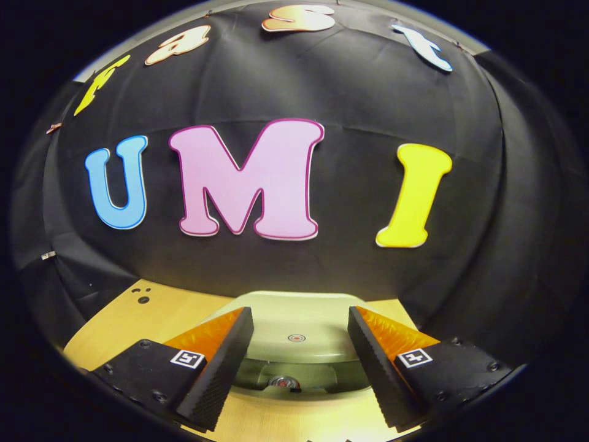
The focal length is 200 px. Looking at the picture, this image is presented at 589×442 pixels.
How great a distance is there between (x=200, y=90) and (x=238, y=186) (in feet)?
0.948

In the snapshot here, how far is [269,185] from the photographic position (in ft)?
1.339

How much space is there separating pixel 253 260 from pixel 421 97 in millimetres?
639

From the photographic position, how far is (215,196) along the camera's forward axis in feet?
1.384

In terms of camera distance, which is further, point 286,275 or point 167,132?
point 286,275

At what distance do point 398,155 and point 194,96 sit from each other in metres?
0.486

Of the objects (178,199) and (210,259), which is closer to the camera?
(178,199)

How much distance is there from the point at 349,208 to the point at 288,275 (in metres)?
0.268

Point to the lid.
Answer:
[299, 334]

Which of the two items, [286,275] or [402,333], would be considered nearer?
[402,333]

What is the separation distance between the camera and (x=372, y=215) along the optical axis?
17.08 inches

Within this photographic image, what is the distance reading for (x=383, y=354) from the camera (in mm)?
70

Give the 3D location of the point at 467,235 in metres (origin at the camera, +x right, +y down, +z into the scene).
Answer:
(0.543, 0.044, 0.439)

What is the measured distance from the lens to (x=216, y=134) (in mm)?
362

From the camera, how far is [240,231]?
461 mm

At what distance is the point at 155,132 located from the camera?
1.150 feet

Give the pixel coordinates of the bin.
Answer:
(284, 382)

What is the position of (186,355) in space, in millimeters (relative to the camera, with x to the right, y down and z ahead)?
(-51, 69, 60)

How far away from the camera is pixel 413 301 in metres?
0.577
